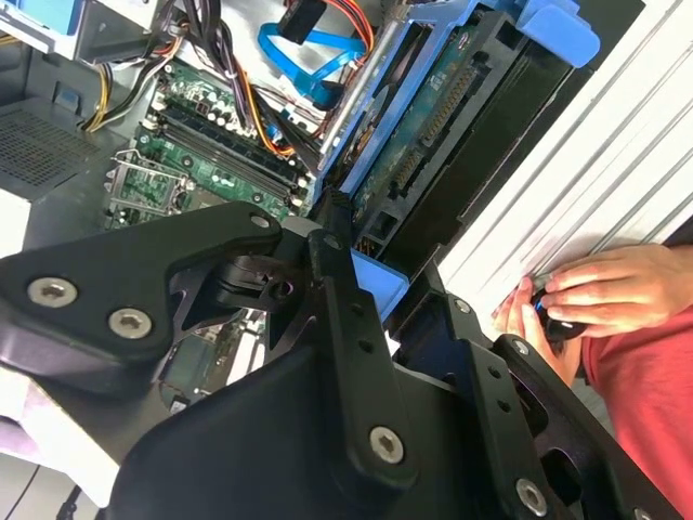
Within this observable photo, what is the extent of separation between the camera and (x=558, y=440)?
0.313 feet

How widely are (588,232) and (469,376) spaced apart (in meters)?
0.454

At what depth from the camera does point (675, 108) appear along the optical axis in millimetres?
400

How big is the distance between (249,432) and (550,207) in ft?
1.517

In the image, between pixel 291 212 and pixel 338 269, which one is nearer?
pixel 338 269

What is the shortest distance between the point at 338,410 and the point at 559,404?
0.061 meters

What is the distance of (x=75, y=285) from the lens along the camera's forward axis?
0.218ft

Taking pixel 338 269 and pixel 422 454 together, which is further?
pixel 338 269

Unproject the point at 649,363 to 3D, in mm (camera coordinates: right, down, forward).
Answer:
(433, 150, 603)

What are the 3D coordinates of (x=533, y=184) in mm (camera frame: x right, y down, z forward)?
(195, -76, 442)

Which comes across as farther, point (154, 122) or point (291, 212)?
point (291, 212)

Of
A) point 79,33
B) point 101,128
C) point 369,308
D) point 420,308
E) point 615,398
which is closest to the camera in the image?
point 369,308

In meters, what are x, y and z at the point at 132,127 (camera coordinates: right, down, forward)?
(-0.204, -0.126, 0.410)

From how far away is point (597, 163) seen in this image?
1.407 ft

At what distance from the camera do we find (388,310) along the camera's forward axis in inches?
4.93

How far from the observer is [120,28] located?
27.4 centimetres

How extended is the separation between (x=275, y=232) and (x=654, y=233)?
1.665 feet

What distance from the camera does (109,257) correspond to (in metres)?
0.075

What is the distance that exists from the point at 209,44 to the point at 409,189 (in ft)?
0.832

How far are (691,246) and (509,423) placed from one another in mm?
553

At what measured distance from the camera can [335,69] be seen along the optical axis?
32.4 centimetres

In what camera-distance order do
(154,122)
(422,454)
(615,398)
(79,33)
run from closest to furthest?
(422,454) → (79,33) → (154,122) → (615,398)

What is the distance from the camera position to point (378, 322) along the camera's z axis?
89 mm
